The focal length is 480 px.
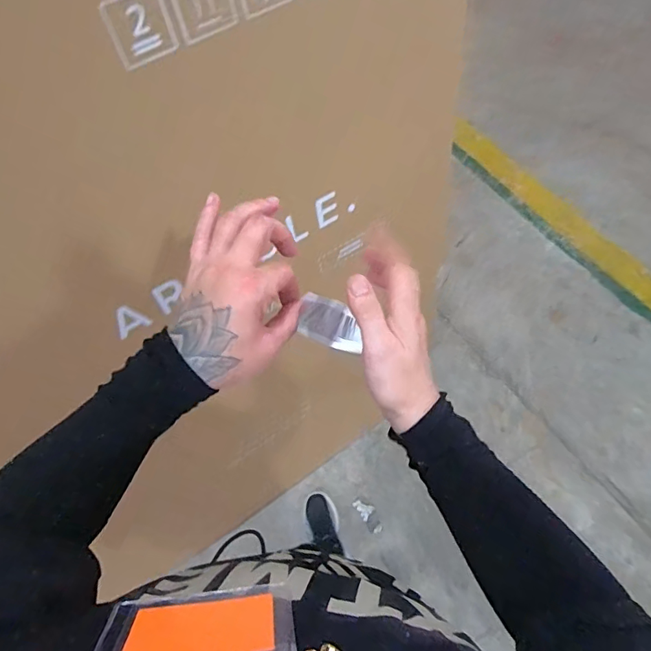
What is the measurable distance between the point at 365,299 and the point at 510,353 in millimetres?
1447

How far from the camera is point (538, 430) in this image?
1.530m

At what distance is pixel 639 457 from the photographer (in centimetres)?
142.4

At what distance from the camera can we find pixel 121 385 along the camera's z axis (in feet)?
1.170

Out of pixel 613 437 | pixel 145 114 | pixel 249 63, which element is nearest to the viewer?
pixel 145 114

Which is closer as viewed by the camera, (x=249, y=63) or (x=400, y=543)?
(x=249, y=63)

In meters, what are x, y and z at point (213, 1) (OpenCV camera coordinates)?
(-0.118, -0.337, 0.538)

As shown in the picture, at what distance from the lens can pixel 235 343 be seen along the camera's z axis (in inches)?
13.03

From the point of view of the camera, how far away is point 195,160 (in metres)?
0.726

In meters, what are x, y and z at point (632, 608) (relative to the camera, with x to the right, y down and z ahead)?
(0.225, 0.208, 0.339)

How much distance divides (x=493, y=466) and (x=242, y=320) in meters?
0.223

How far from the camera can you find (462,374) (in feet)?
5.229

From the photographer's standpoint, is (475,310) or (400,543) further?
(475,310)

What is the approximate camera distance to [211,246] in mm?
359

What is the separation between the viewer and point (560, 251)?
1.852 m

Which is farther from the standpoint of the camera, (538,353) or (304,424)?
(538,353)

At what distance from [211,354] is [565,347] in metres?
1.610

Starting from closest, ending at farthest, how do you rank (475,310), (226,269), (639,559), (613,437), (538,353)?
(226,269) < (639,559) < (613,437) < (538,353) < (475,310)

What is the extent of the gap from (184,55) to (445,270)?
55.60 inches

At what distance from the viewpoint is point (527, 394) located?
61.32 inches

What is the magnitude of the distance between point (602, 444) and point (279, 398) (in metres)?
1.029

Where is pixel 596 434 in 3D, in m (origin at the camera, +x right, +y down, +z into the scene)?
(0.834, 0.338, 1.466)

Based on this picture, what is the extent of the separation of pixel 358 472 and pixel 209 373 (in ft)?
4.004
